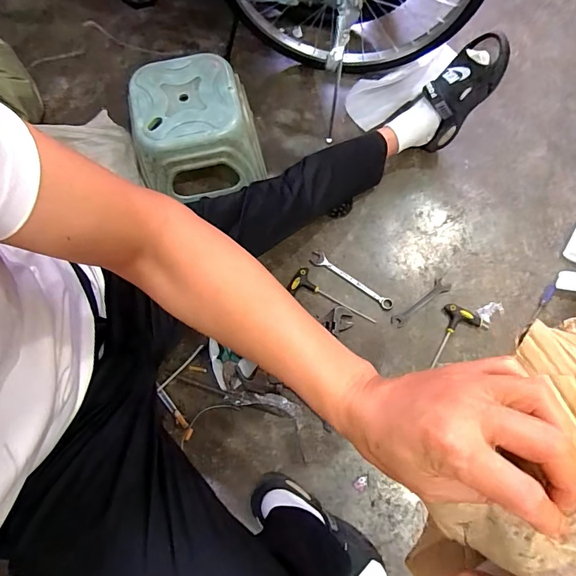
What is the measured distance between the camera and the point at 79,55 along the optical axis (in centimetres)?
111.5

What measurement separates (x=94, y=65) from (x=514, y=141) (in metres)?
1.130

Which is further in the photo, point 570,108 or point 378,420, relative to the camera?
point 570,108

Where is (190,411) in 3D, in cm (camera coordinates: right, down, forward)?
(-20.6, 26.1, 85.9)

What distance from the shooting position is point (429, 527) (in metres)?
0.345

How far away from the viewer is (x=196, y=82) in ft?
2.676

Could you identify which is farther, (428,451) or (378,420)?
(378,420)

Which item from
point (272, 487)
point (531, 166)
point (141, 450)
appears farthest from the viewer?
point (531, 166)

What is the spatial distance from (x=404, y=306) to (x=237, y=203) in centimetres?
44.8

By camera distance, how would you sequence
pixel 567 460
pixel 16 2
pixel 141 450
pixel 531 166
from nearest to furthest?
pixel 567 460 < pixel 141 450 < pixel 531 166 < pixel 16 2

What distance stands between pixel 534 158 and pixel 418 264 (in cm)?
41.2

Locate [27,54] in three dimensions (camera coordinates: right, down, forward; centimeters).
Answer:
(-75.1, -67.3, 116.7)

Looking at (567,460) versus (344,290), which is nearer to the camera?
(567,460)

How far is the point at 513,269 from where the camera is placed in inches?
36.64

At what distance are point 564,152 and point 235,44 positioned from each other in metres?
0.901

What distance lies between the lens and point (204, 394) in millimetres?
864

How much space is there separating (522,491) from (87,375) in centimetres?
37.6

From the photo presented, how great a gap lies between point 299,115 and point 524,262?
65.5 centimetres

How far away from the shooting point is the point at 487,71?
0.819 meters

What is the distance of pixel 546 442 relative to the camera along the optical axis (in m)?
0.228

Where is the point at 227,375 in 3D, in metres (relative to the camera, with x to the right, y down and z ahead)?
(-0.130, 0.187, 0.863)

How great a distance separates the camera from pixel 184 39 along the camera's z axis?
3.749 ft

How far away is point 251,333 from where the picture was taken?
0.328m
